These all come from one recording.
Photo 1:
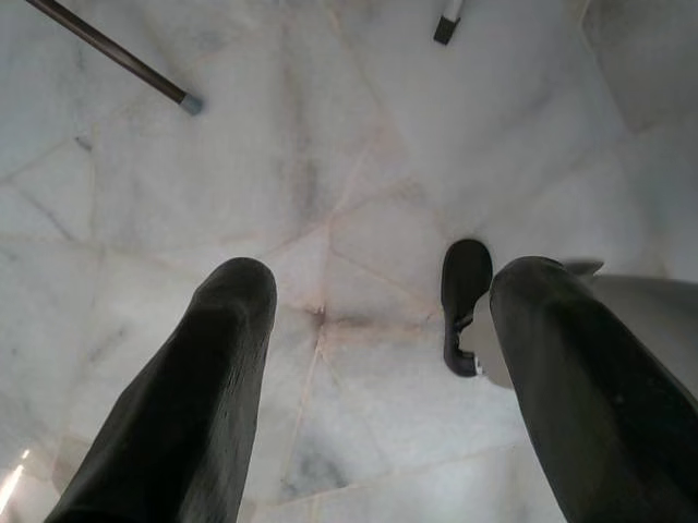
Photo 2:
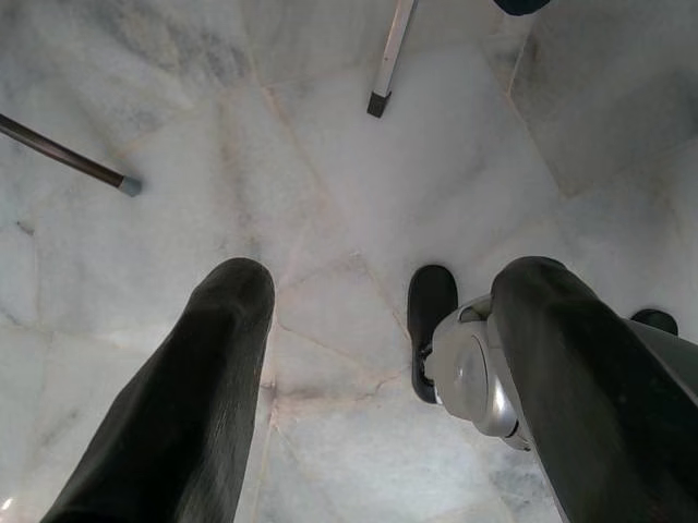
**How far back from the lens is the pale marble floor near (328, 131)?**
From the look of it, the pale marble floor near (328, 131) is 61.3 centimeters from the camera.

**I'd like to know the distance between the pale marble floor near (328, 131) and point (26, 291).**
The real-world distance between the pale marble floor near (328, 131) and point (26, 291) is approximately 52.1 centimeters.

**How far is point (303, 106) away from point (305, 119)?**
distance from point (303, 106) to point (305, 119) is roughly 1.8 centimeters

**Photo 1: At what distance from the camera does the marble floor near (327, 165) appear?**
From the lens, the marble floor near (327, 165) is about 62.4 centimeters away.

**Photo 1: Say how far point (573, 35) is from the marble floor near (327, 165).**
Taking depth into account, point (573, 35) and the marble floor near (327, 165) are 36.9 centimeters apart.

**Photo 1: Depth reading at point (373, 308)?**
Measured from the camera, point (373, 308) is 62.9 centimeters away.

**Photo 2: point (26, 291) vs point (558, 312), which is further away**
Of point (26, 291) and point (558, 312), the one with the larger depth is point (26, 291).

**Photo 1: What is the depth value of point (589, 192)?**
Measured from the camera, point (589, 192) is 59.0 centimeters away.

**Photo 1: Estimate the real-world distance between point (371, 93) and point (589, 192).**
The estimated distance from point (589, 192) to point (371, 93) is 32.5 centimeters.

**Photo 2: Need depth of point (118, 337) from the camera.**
From where the picture was taken, point (118, 337) is about 65.7 centimeters away.

